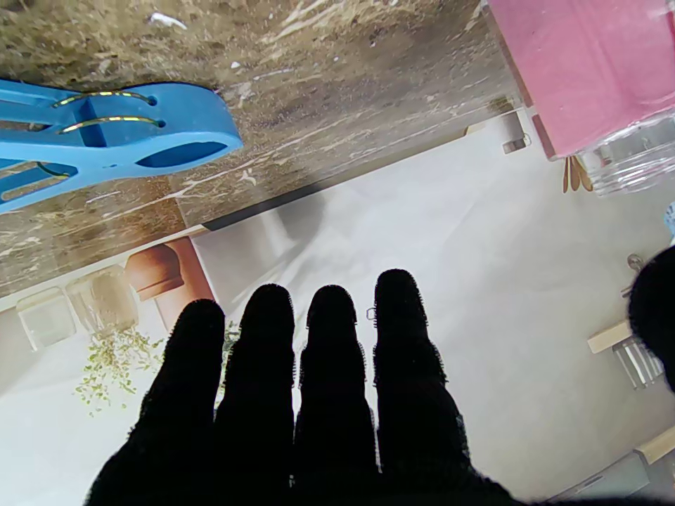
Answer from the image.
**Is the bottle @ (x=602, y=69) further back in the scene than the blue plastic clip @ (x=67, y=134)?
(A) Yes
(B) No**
A

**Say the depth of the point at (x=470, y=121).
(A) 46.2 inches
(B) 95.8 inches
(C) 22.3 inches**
C

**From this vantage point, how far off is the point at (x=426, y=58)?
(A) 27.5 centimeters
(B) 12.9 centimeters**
A

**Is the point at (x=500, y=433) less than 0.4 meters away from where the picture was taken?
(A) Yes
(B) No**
B

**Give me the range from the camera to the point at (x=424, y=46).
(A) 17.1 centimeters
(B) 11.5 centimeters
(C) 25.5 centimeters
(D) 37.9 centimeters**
C

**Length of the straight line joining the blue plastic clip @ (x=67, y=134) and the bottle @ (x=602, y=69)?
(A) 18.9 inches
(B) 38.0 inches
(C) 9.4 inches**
C

